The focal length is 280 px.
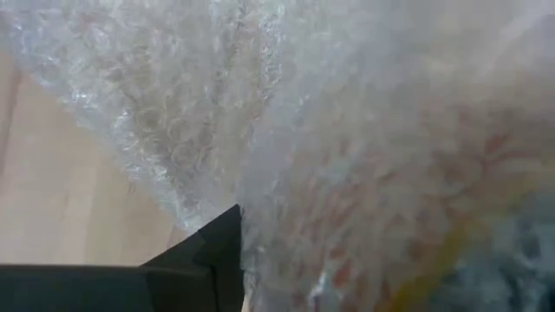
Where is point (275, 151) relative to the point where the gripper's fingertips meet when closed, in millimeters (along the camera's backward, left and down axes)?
(-17, 12, -21)

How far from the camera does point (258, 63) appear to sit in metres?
0.12

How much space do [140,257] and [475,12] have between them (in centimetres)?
19.3

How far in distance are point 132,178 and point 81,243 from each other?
0.04 m

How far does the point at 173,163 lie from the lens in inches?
4.88

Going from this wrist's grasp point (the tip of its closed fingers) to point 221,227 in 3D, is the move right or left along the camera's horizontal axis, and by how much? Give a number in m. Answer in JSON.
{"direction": "left", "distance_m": 0.026}

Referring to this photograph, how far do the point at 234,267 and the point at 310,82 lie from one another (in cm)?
8.7

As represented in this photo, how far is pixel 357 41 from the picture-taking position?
0.416 feet

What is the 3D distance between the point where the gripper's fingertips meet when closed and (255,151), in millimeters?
35

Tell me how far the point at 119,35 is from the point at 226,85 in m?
0.04

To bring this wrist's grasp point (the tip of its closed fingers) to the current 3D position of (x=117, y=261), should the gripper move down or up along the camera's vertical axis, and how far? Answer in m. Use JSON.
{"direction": "down", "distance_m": 0.031}

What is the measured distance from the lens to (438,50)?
0.13 m

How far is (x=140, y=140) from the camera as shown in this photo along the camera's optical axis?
11.9 cm

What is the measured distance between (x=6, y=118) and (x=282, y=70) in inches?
4.39

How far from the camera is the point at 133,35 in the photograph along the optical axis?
0.356 ft

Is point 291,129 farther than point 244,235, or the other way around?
point 291,129

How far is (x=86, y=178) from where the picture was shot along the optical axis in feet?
0.39

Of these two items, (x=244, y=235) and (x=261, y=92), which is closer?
(x=244, y=235)

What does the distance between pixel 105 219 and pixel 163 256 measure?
84 millimetres

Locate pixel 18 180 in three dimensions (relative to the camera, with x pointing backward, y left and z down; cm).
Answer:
(-11.6, 10.8, 1.0)

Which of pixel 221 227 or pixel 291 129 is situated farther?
pixel 291 129

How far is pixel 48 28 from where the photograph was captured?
10.4 centimetres

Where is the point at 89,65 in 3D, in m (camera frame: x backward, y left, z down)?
(-0.109, 0.074, -0.036)

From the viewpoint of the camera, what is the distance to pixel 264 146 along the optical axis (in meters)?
0.13

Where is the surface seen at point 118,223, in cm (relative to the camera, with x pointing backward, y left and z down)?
(-12.7, 7.3, 3.0)
